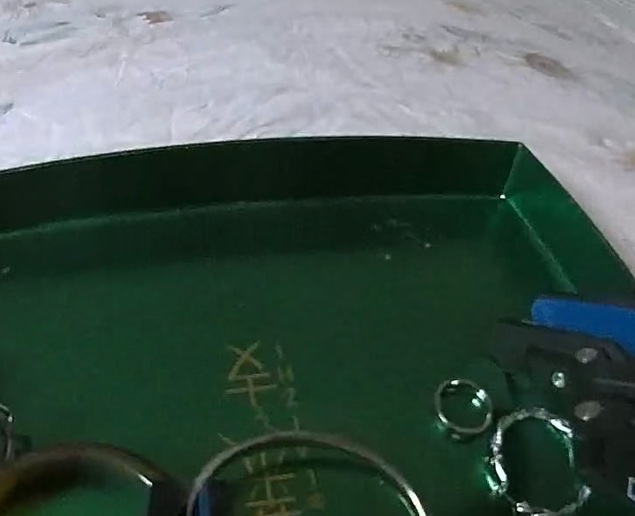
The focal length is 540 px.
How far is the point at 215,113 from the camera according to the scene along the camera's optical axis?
29.1 cm

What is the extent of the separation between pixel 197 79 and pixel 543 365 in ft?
0.889

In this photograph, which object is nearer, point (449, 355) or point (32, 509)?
point (32, 509)

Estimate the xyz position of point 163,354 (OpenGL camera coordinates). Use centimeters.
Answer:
(-5.0, -3.1, -16.6)

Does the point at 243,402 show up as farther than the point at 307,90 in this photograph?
No

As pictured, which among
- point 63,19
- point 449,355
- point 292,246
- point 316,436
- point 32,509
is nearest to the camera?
point 32,509

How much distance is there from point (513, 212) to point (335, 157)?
9.4 cm

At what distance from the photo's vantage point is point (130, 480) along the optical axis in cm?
12.5

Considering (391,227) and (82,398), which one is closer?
(82,398)

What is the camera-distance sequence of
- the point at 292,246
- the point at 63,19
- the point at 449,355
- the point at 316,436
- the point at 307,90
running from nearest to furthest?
the point at 316,436
the point at 449,355
the point at 292,246
the point at 307,90
the point at 63,19

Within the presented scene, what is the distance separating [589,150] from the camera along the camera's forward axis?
0.315 meters

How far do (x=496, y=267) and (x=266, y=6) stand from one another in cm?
38.3

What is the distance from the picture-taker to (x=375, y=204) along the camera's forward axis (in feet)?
0.783

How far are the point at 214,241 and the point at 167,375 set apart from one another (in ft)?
0.217

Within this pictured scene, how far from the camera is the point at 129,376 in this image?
6.24 inches

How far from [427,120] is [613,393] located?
0.722 feet

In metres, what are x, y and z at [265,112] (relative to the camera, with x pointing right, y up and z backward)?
(-0.026, 0.083, -0.297)

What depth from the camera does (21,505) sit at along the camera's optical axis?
0.117 m

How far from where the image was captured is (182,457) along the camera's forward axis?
14.0 cm

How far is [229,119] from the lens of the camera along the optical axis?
286mm

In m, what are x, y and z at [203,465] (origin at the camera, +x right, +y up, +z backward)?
(-0.031, -0.058, -0.139)

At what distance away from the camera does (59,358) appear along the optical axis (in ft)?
0.526

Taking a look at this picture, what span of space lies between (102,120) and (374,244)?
0.175 m
